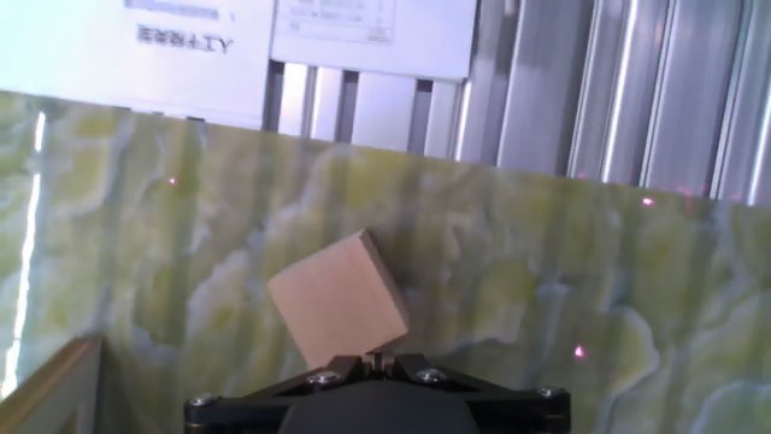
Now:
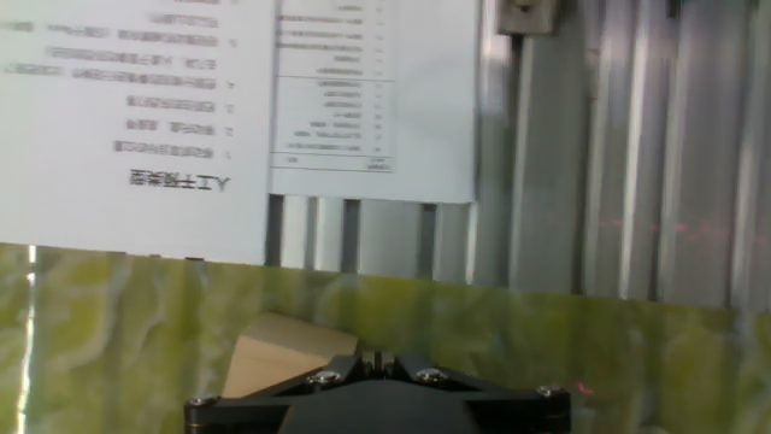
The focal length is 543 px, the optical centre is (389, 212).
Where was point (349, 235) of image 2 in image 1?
[346, 106]
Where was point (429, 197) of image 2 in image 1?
[426, 70]
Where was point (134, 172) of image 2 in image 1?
[142, 31]
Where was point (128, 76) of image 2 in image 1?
out of view
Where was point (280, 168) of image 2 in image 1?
[282, 34]
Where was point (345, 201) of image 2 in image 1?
[344, 73]
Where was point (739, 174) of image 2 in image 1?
[727, 68]
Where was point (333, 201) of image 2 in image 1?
[332, 72]
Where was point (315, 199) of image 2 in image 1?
[315, 68]
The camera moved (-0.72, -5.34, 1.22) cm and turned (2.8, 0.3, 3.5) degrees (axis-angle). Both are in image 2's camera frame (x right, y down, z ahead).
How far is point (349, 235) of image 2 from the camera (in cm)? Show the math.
Match in image 1: (346, 106)
Lens distortion: small
Without the rotation = (346, 106) rotated by (-2.8, -0.3, -3.5) degrees = (338, 136)
Shift in y = 136 - 235 = -99 px
Pixels from centre = 136 - 212 = -76 px
Depth = (focal length × move down - pixels from centre × move ahead) / shift = (543 × (-5.34) - (-76) × 1.22) / (-99) = (-2899.62 - (-92.72)) / (-99) = -2806.9 / (-99) = 28.4 cm
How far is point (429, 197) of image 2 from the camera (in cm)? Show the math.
Match in image 1: (426, 70)
Lens distortion: small
Without the rotation = (426, 70) rotated by (-2.8, -0.3, -3.5) degrees = (415, 96)
Shift in y = 96 - 197 = -101 px
Pixels from centre = 96 - 212 = -116 px
Depth = (focal length × move down - pixels from centre × move ahead) / shift = (543 × (-5.34) - (-116) × 1.22) / (-101) = (-2899.62 - (-141.52)) / (-101) = -2758.1 / (-101) = 27.3 cm
